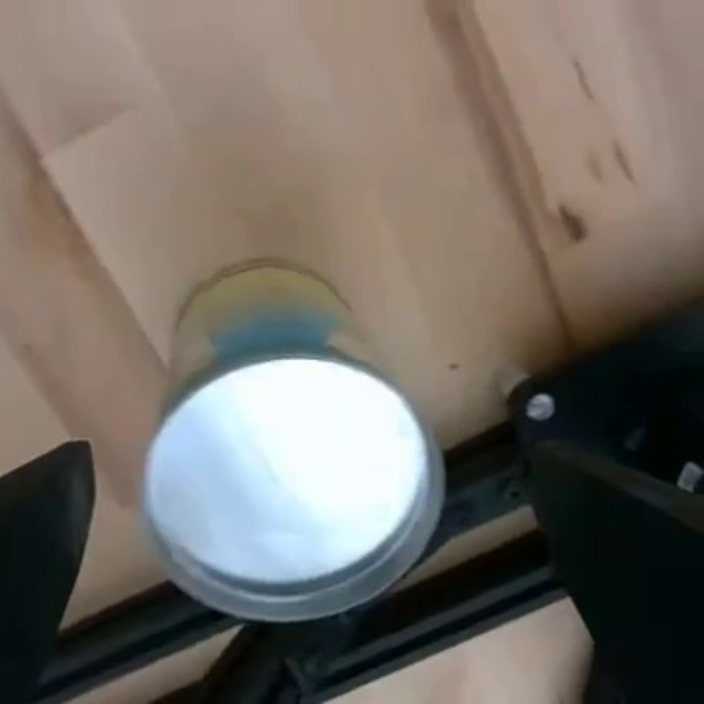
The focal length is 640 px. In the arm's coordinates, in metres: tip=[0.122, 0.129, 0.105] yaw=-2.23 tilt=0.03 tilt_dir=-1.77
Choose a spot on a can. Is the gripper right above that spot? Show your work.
Can: at (294, 491)
Spot straight below the gripper: (308, 411)
Error right in the picture: about -0.002 m
Error up in the picture: about -0.018 m
Picture right, in the arm's axes = (cos(yaw), sin(yaw)) = (cos(-2.23), sin(-2.23)) = (-0.612, -0.790)
Picture up, in the arm's axes = (-sin(yaw), cos(yaw)) = (0.790, -0.612)
Move = error right * picture right + error up * picture up = -0.002 * (-0.612, -0.790) + (-0.018) * (0.790, -0.612) = (-0.013, 0.013) m
Goal = tip + move = (0.122, 0.129) + (-0.013, 0.013) = (0.109, 0.142) m
Distance to move = sqrt((-0.013)^2 + 0.013^2) = 0.018 m
Lined up (within 0.02 m)? 0.018 < 0.02, so yes
